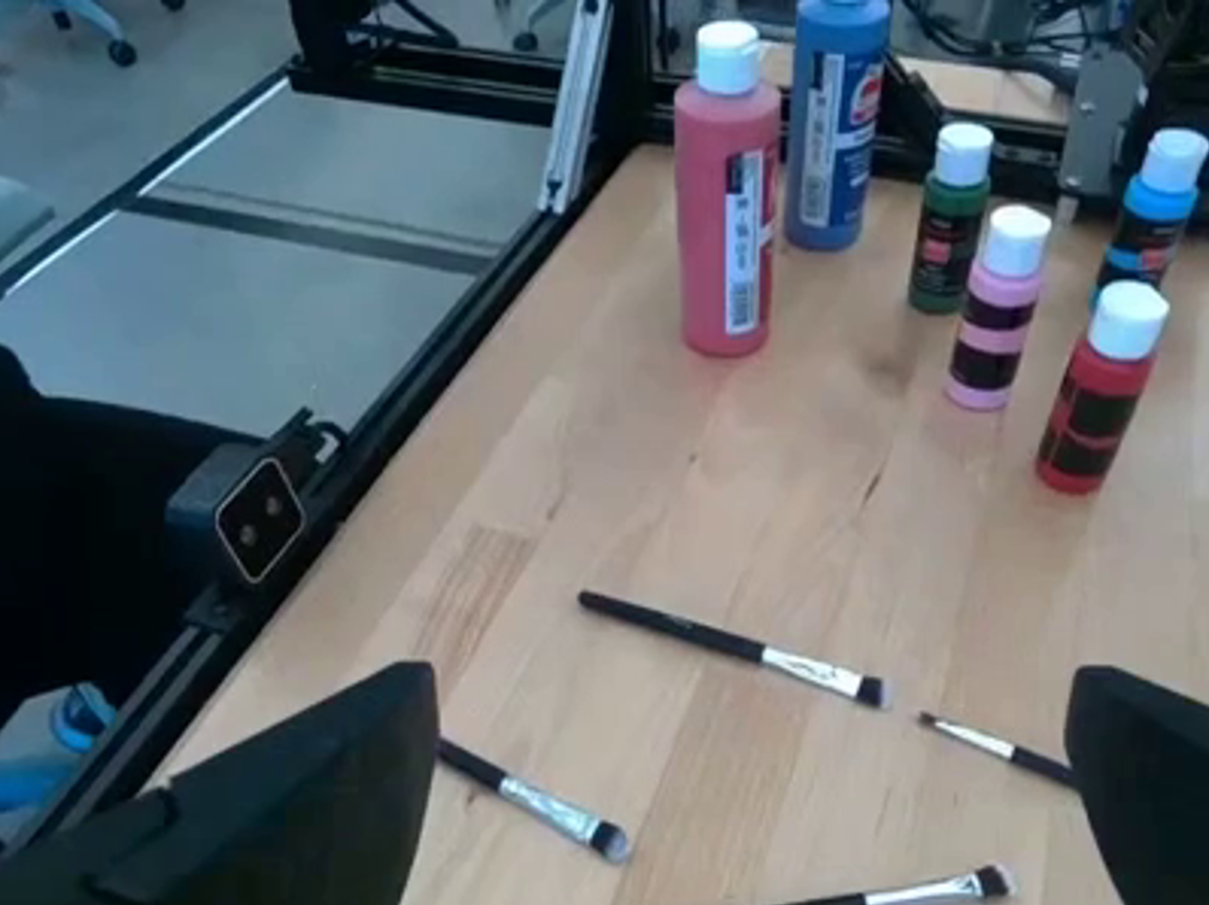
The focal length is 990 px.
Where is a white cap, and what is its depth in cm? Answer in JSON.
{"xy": [1131, 308], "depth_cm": 40.1}
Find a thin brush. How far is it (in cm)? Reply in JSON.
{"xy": [833, 678], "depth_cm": 39.9}
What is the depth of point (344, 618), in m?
0.430
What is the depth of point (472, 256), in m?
2.073
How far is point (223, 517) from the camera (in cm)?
40.0
